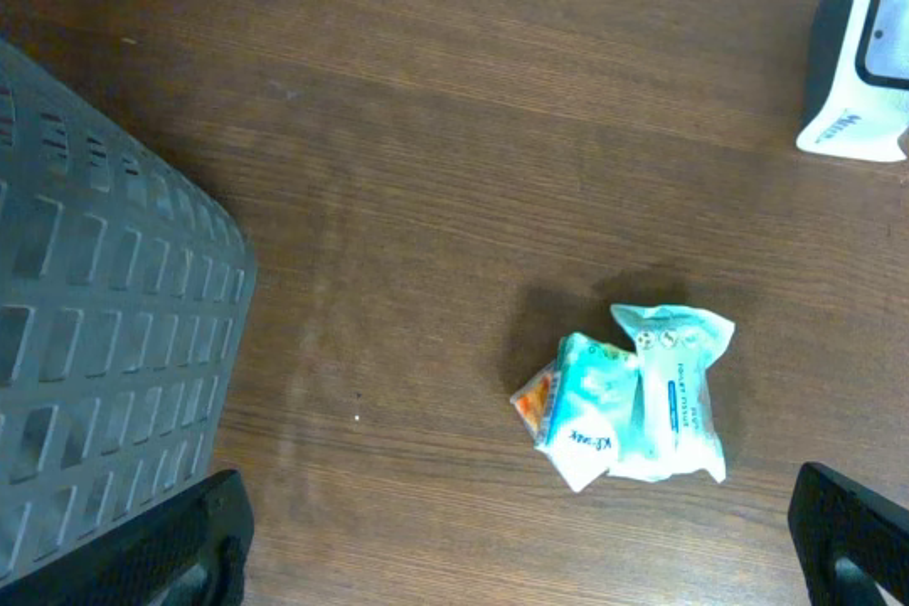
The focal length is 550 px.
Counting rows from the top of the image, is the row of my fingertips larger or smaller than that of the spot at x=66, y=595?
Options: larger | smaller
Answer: smaller
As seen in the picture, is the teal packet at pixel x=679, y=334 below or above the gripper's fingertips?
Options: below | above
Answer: above
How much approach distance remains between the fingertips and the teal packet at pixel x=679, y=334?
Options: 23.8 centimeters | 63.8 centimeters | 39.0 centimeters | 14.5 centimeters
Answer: 23.8 centimeters
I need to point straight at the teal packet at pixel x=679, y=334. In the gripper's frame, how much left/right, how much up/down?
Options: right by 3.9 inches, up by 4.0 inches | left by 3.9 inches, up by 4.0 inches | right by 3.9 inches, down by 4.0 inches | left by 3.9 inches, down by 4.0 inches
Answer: right by 3.9 inches, down by 4.0 inches
